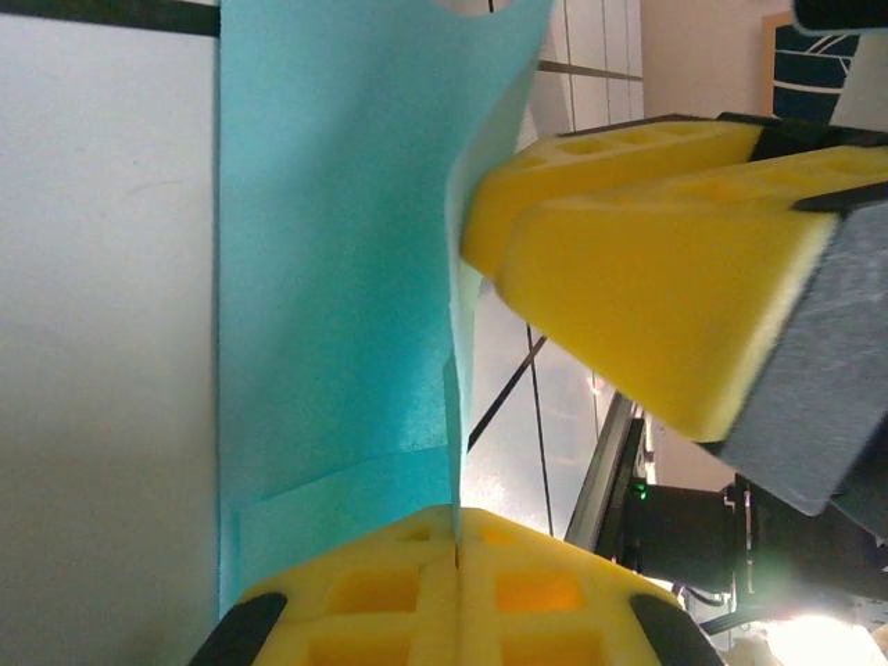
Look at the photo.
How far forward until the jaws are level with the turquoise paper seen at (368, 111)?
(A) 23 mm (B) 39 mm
(B)
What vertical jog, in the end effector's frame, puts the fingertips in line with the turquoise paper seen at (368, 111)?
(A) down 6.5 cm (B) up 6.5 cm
(B)
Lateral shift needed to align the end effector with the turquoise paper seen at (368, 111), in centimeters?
left 1.5 cm
